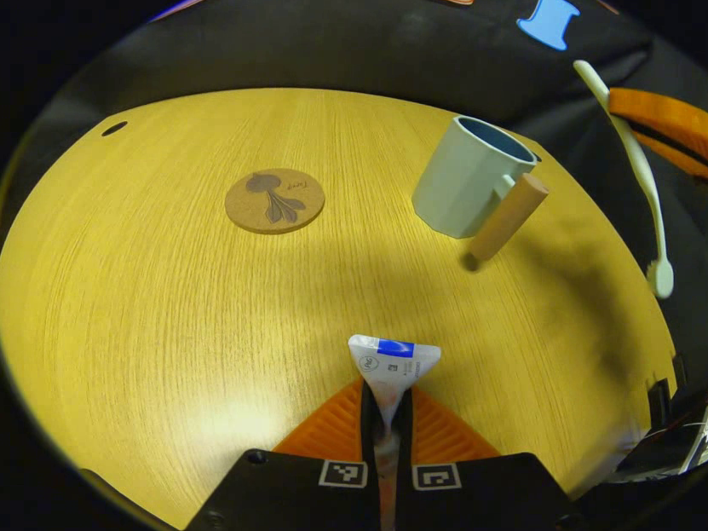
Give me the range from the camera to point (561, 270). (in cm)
Approx. 22.8 cm

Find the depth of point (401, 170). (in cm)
Approx. 27.3 cm

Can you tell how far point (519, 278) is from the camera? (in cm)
Approx. 20.9 cm

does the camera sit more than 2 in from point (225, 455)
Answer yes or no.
Yes

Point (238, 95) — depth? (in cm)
Approx. 36.3 cm

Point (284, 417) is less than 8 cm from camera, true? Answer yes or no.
No

